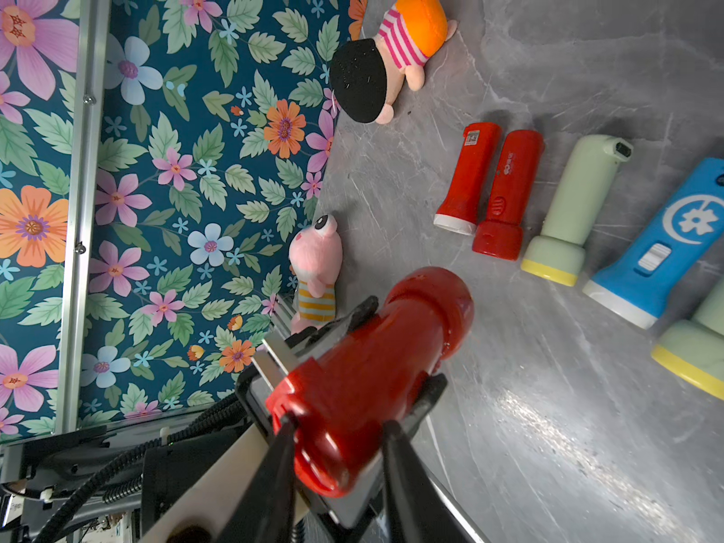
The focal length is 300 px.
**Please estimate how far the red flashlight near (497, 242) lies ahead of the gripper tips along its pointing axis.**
About 22.0 centimetres along the axis.

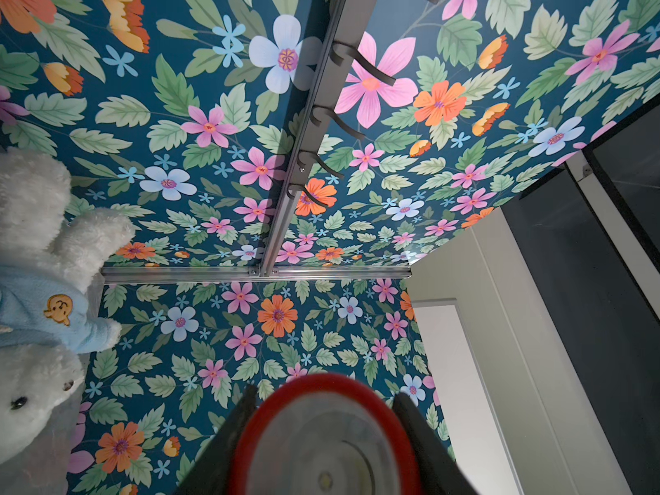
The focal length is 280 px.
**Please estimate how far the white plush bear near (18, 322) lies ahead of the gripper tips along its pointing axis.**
About 15.5 centimetres along the axis.

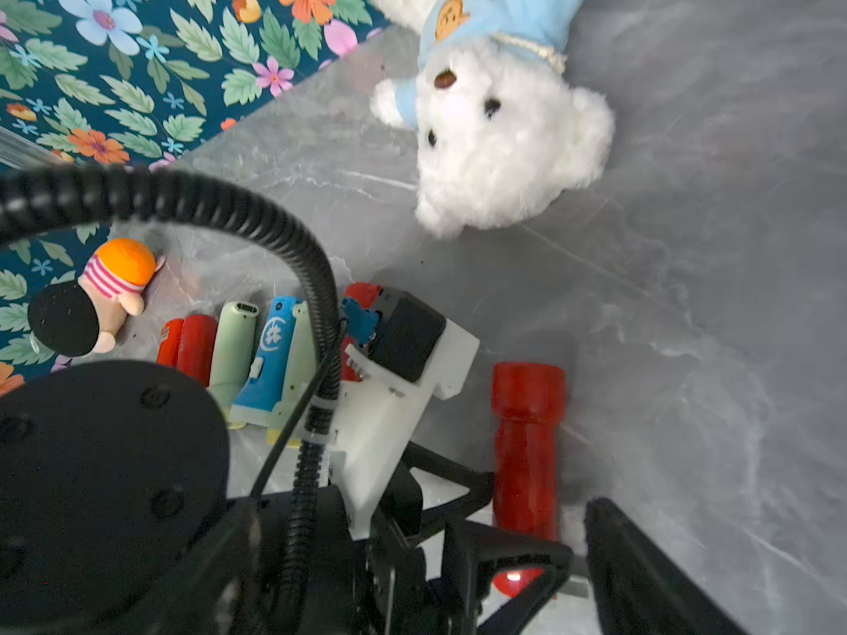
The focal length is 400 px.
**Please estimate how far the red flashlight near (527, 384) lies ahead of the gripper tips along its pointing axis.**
About 12.8 centimetres along the axis.

